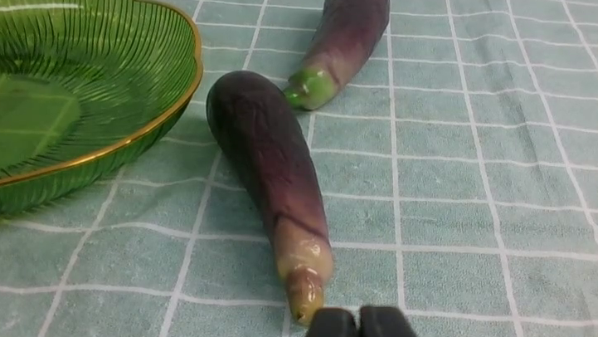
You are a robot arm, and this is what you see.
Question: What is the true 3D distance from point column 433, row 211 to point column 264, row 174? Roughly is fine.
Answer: Roughly 0.09 m in a straight line.

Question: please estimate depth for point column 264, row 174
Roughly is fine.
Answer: 0.34 m from the camera.

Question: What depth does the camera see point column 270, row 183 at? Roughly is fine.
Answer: Looks like 0.33 m.

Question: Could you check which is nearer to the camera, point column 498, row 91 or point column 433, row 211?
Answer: Point column 433, row 211 sits closer.

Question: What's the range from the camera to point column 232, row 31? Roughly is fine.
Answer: The depth is 0.54 m.

